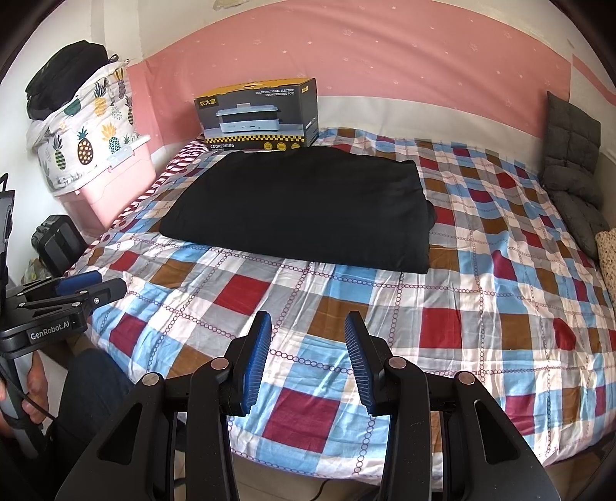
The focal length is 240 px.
Query: Quick one: depth of the point at column 394, row 237, in metres?
Result: 0.35 m
Query: How far would I have to move to get from the point at column 394, row 237 to the point at column 452, row 175 in a straight line, in metres?
Result: 0.50 m
Query: Can you see whether the point at column 452, row 175 or the point at column 340, row 392 is farther from the camera?
Result: the point at column 452, row 175
